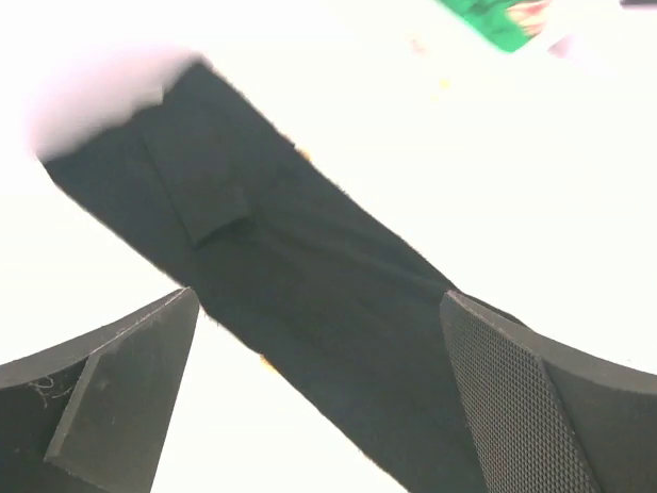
viewer distance to pixel column 124, row 260 = 49.0 centimeters
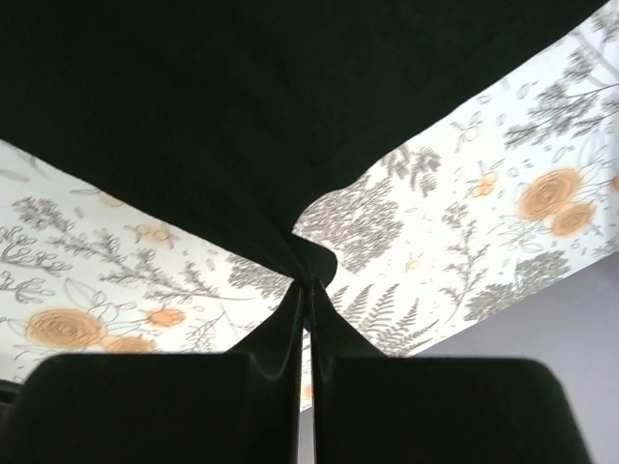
viewer distance to pixel column 167, row 130 = 15.2 centimeters
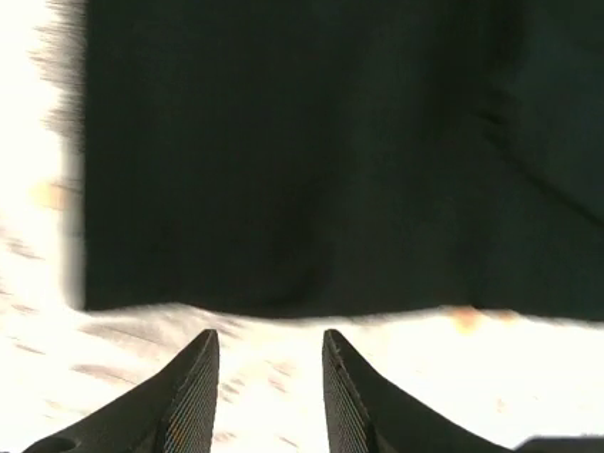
viewer distance to pixel column 492, row 272 = 34.5 centimeters
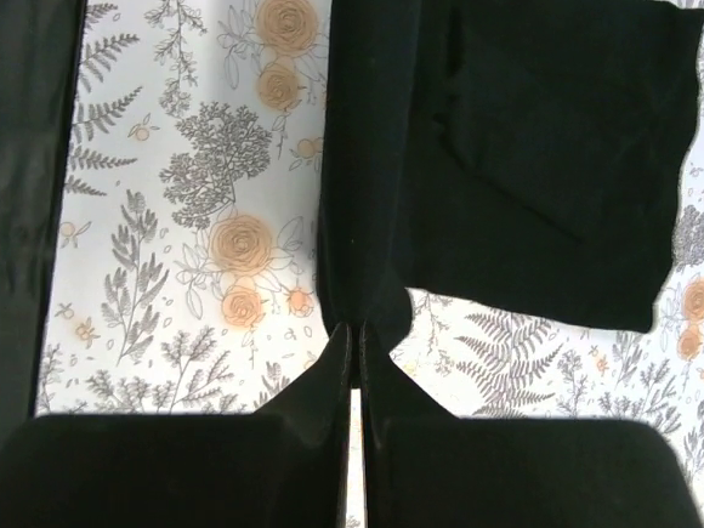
viewer distance to pixel column 113, row 187 = 29.4 centimeters
